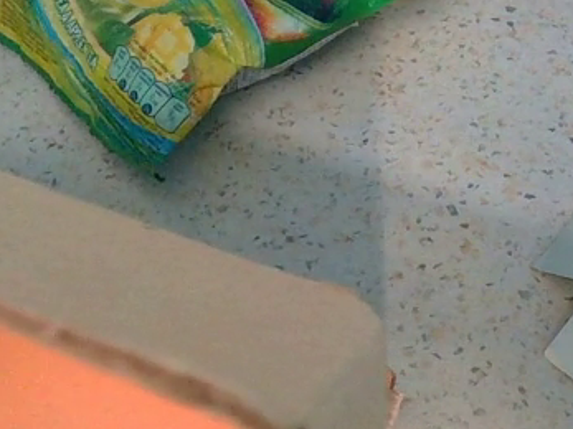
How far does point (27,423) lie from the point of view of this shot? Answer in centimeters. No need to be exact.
19

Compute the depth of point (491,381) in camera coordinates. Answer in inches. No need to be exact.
8

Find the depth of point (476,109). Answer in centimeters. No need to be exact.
25

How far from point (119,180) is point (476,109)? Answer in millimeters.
140

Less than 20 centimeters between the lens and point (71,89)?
no

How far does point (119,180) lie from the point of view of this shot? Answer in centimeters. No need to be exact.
26

